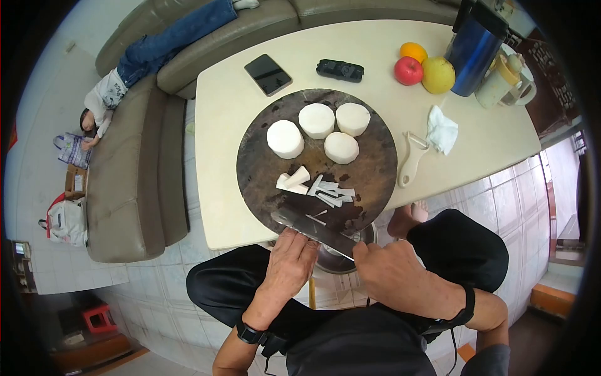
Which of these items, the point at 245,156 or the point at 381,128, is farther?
the point at 245,156

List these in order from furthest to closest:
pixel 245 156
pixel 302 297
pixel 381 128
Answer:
pixel 302 297 > pixel 245 156 > pixel 381 128

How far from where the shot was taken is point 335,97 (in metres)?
0.350

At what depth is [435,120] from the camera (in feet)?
1.088

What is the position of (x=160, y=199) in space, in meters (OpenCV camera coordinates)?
(-0.661, 0.006, 0.746)

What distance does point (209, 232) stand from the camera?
1.368 feet

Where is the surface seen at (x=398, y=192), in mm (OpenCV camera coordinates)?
(199, -12, 351)

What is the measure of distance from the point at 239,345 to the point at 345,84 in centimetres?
58.9

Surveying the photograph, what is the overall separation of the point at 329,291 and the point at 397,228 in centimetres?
41.8

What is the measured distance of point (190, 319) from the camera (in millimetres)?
904

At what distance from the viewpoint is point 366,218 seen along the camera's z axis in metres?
0.319

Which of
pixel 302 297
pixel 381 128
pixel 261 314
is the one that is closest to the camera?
pixel 261 314

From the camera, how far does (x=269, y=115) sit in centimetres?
37.5

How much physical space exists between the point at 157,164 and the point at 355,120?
3.127ft

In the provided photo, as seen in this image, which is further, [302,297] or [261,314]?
[302,297]

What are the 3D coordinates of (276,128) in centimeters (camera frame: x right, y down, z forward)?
(-4.0, -12.4, 32.3)

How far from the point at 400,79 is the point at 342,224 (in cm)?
36.7

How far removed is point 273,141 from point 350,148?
13.3 centimetres

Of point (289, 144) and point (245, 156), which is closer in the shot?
point (289, 144)

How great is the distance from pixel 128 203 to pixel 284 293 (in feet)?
2.473

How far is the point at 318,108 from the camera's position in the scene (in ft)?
1.027

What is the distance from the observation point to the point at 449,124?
32.3 cm

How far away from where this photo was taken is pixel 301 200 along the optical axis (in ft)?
1.118
